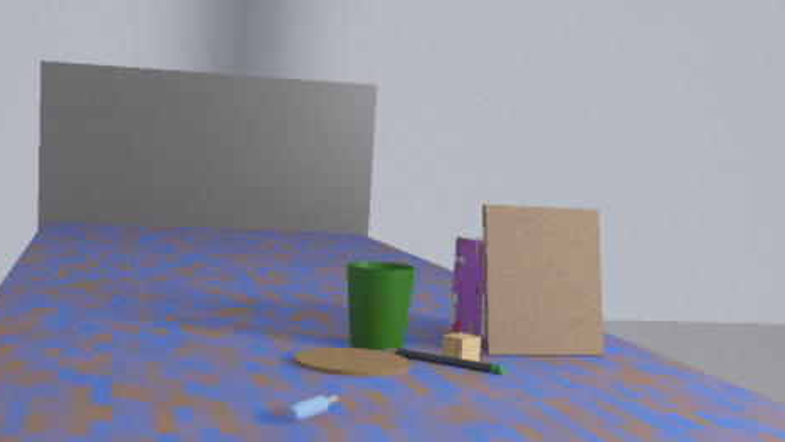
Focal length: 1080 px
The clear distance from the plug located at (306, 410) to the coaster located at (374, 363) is 4 inches.
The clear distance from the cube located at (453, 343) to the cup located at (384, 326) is 2 inches.
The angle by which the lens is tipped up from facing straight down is 86°.
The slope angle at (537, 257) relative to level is 77°.
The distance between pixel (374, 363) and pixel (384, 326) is 3 inches.
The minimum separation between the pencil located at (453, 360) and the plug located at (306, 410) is 6 inches.
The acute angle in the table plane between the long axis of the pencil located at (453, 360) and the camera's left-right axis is 31°.
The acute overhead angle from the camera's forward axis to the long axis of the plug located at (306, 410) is 26°.
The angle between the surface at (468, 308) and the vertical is 0°.
